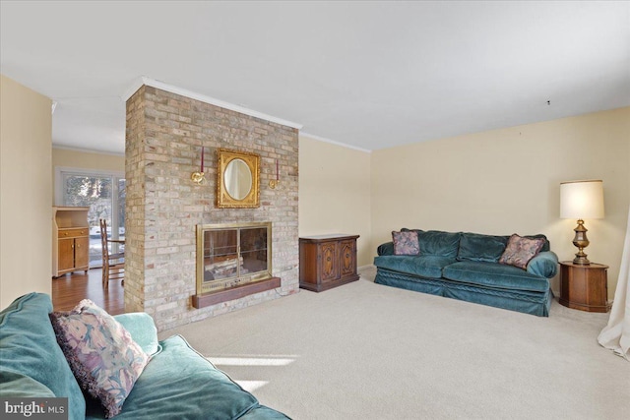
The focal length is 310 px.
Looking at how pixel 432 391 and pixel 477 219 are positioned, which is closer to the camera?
pixel 432 391

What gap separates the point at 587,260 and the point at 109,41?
18.1 ft

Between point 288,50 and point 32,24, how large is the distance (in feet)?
5.79

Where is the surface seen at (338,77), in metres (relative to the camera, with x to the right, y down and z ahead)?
(0.22, -1.29, 2.98)

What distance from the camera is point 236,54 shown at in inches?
100

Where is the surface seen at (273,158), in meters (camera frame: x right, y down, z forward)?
(-0.58, -0.72, 4.29)

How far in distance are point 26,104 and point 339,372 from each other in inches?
159

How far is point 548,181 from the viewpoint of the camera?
4.42 m

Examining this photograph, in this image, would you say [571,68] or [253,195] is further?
[253,195]

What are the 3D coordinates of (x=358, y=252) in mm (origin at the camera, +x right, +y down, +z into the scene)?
(891, 861, 6254)

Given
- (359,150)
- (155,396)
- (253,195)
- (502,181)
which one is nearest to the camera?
(155,396)

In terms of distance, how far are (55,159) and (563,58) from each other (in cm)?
801

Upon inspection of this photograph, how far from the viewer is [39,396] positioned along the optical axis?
726mm

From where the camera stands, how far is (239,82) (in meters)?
3.09

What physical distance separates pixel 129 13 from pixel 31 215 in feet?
8.65

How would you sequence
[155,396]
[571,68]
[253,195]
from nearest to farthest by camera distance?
1. [155,396]
2. [571,68]
3. [253,195]

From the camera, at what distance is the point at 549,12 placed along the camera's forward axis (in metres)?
2.00

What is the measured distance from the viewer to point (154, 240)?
3059 millimetres

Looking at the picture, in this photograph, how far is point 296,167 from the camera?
4.65 m

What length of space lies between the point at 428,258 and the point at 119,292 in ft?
15.4

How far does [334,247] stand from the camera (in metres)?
4.88

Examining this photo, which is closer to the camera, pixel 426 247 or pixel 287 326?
pixel 287 326

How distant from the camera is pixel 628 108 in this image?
12.6 ft
